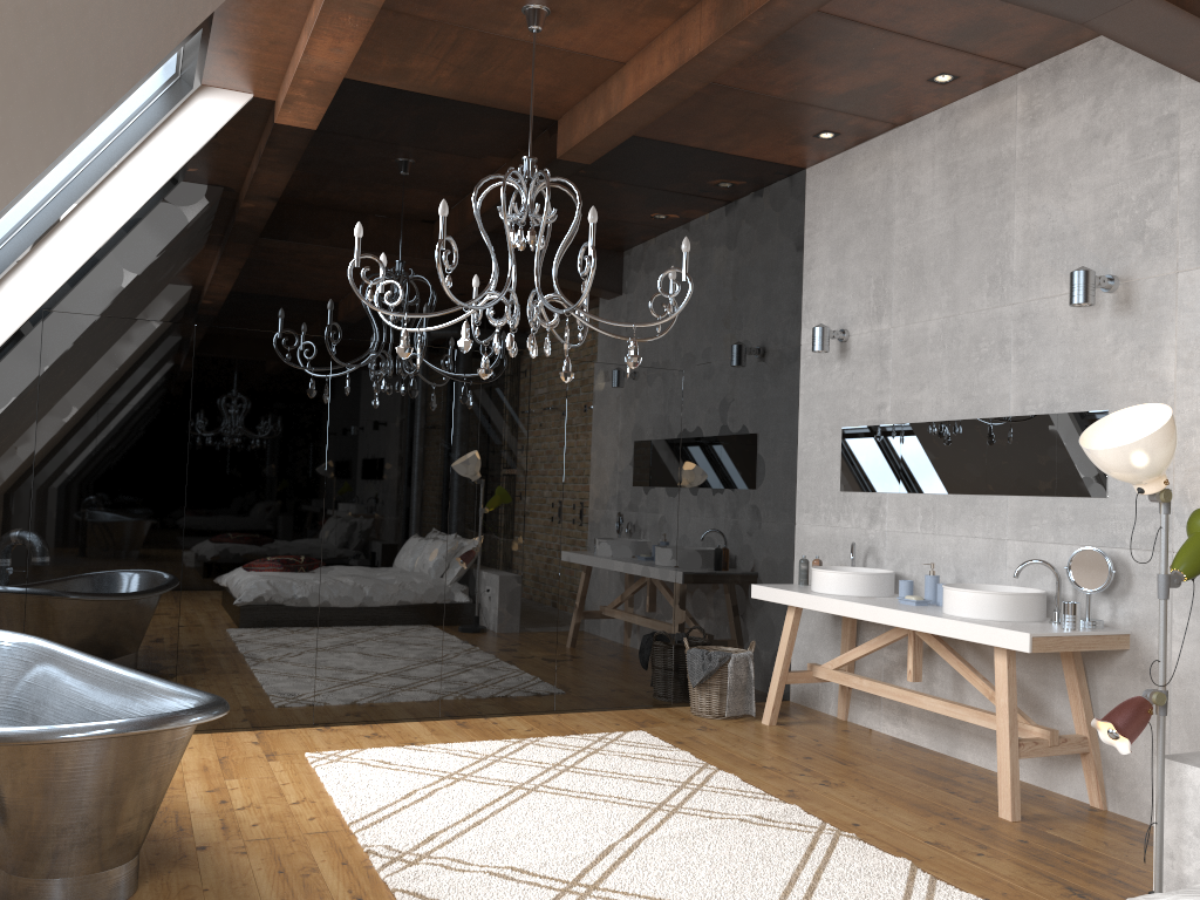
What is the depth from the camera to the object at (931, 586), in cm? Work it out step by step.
Edges: (931, 562), (931, 603)
Actual size across the line of sight: about 20.3 cm
Size in the image = 603 - 562 = 41 px
Focal length: about 1040 px
Depth = focal length * actual size / size in the image = 1040 * 20.3 / 41 = 514.9 cm
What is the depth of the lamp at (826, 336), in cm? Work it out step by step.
Edges: (811, 338), (848, 338)
Actual size across the line of sight: about 21.7 cm
Size in the image = 848 - 811 = 37 px
Depth = focal length * actual size / size in the image = 1040 * 21.7 / 37 = 609.9 cm
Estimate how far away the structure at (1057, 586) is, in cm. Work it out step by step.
Edges: (1014, 570), (1059, 603)
Actual size across the line of sight: about 24.4 cm
Size in the image = sqrt((1059 - 1014)^2 + (603 - 570)^2) = 56 px
Depth = focal length * actual size / size in the image = 1040 * 24.4 / 56 = 453.1 cm
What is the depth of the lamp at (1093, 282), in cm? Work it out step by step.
Edges: (1069, 286), (1117, 286)
Actual size across the line of sight: about 20.6 cm
Size in the image = 1117 - 1069 = 48 px
Depth = focal length * actual size / size in the image = 1040 * 20.6 / 48 = 446.3 cm
